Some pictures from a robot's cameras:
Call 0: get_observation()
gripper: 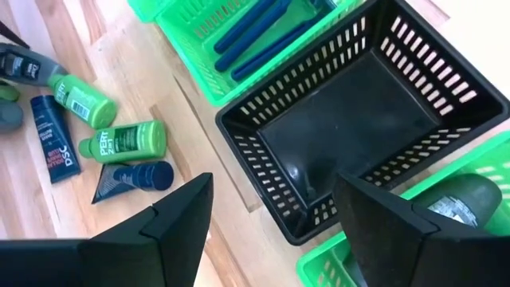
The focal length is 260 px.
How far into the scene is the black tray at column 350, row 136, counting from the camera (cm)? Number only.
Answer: 21.9
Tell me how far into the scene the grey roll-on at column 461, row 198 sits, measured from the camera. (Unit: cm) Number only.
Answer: 16.9
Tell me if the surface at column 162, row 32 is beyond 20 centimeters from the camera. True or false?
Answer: True.
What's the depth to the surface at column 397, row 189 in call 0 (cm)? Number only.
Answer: 20.5
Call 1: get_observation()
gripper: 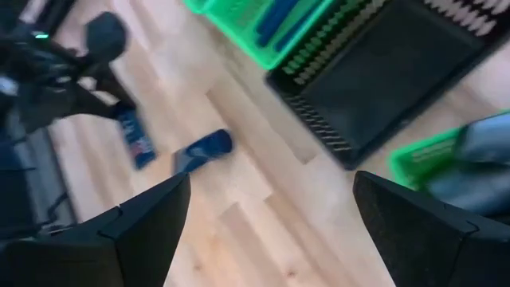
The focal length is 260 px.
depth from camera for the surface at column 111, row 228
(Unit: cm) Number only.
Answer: 6.2
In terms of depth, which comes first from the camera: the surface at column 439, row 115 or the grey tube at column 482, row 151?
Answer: grey tube at column 482, row 151
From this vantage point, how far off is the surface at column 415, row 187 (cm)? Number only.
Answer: 18.4
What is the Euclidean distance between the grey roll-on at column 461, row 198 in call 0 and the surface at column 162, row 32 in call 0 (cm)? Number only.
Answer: 31.9
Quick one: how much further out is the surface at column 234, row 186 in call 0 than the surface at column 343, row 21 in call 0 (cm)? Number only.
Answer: 6.4
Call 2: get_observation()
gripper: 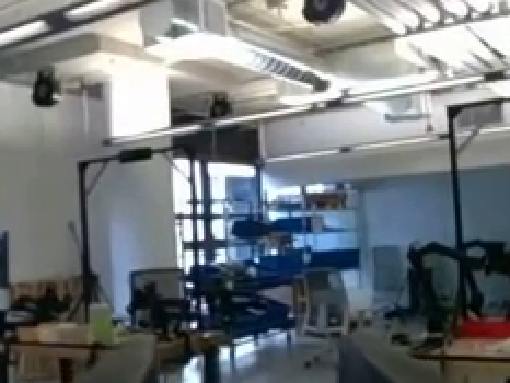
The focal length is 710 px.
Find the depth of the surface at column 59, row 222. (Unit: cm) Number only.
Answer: 555.7
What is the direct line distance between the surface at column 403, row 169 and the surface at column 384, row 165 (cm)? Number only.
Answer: 14.8
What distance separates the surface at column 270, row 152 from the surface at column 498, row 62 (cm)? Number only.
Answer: 178.7
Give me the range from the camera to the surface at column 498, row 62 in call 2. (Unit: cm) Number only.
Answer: 548.8
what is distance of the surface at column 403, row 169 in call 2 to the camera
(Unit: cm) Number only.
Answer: 546.3
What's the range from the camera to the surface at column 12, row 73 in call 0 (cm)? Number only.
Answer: 29.9
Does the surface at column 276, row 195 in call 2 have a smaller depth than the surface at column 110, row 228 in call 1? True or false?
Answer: False.
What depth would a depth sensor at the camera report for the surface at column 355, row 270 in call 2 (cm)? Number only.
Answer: 536.4
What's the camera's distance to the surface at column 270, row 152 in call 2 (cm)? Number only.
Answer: 568.8
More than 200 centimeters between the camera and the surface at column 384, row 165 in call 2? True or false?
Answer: True.
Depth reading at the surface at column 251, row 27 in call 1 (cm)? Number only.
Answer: 30.7
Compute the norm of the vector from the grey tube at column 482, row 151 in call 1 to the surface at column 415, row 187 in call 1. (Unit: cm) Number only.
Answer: 5.5
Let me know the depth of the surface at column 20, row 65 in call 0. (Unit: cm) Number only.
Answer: 29.8
